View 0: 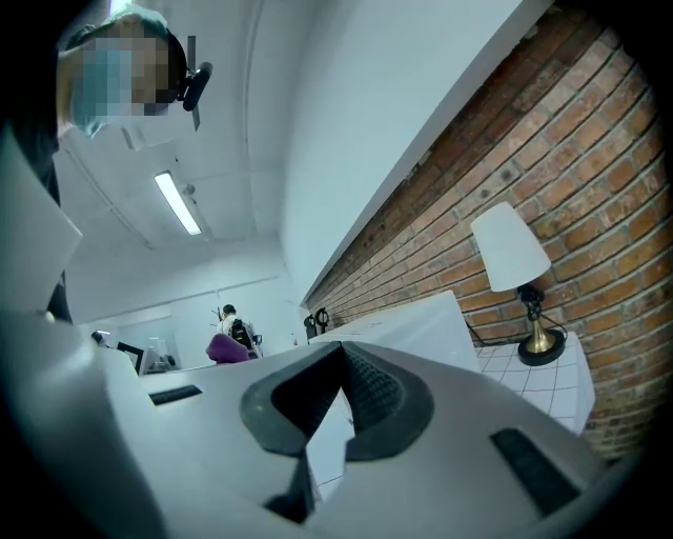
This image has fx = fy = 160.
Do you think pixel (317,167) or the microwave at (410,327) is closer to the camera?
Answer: microwave at (410,327)
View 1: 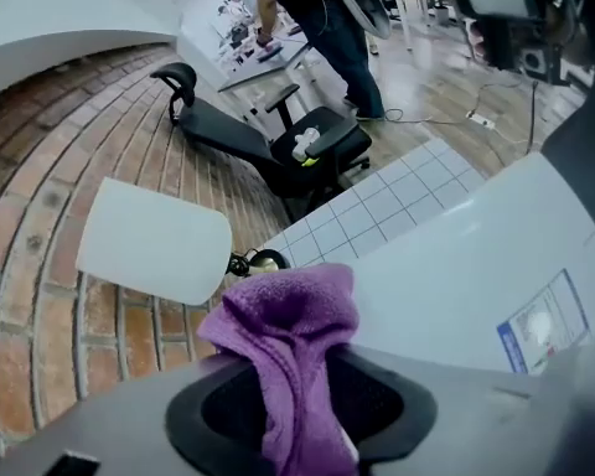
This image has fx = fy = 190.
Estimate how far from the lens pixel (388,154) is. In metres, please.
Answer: 1.22
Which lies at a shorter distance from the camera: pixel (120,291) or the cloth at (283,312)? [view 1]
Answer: cloth at (283,312)
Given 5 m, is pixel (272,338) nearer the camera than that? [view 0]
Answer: Yes.
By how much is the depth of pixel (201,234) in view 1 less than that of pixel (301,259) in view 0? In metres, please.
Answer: 1.66
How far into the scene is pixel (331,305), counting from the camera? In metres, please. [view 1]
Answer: 0.10
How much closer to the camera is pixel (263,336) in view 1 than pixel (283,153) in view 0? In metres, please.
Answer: 1.65
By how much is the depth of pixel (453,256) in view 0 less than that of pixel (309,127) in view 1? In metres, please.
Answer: 0.52
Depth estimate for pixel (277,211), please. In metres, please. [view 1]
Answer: 1.18
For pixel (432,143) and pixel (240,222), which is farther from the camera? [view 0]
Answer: pixel (240,222)
